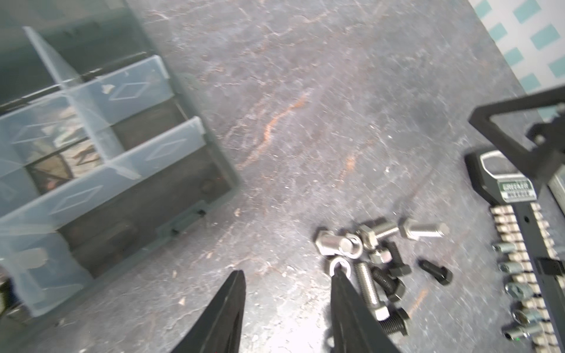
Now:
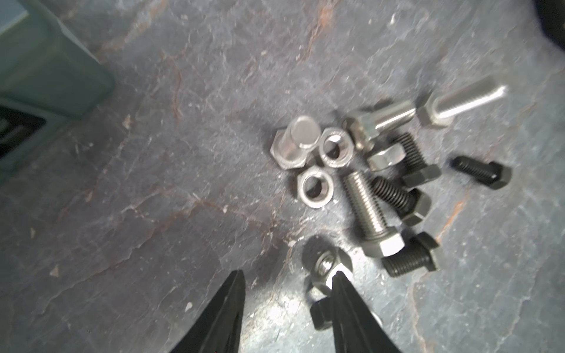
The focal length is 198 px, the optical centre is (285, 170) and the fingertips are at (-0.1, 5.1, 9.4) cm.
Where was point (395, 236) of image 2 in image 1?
[384, 308]
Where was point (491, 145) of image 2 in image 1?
[443, 254]
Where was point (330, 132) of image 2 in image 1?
[349, 236]
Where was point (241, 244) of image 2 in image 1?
[291, 299]
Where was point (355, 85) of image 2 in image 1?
[364, 206]
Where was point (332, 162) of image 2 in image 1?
[350, 254]
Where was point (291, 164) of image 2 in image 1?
[326, 253]
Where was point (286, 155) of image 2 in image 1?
[324, 246]
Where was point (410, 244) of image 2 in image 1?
[393, 315]
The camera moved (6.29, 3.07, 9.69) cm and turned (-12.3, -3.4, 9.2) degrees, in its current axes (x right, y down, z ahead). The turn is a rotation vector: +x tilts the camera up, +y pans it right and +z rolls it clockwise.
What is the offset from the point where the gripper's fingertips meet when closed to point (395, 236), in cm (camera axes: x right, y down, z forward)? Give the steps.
Match in image 1: (384, 308)
Lens distortion: small
Corrected for the turn = (384, 308) rotated by (12.3, 3.4, -9.2) degrees = (404, 239)
Parallax in x = 404 − 395 = 9 px, too small to triangulate
Depth ≈ 11.6 cm
Right of the camera ≈ 6.4 cm
Down from the camera ≈ 3.6 cm
Offset = (right, down, depth) − fingertips = (6.4, 3.6, 11.6) − (-0.1, 5.1, 9.4) = (6.5, -1.5, 2.2) cm
If I closed now, would that point be between the fingertips? no
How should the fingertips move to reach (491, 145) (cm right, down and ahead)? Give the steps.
Match in image 1: (443, 254)
Lens distortion: small, but non-square pixels can throw off triangulation
Depth ≈ 15.9 cm
Right of the camera = (x − centre x) × depth ÷ focal length = (491 − 285) × 15.9 ÷ 198 = 16.5 cm
Down from the camera = (y − centre y) × depth ÷ focal length = (145 − 170) × 15.9 ÷ 198 = -2.0 cm
Offset = (right, down, depth) − fingertips = (16.5, -2.0, 15.9) − (-0.1, 5.1, 9.4) = (16.6, -7.1, 6.5) cm
If I closed now, would that point be between the fingertips? no
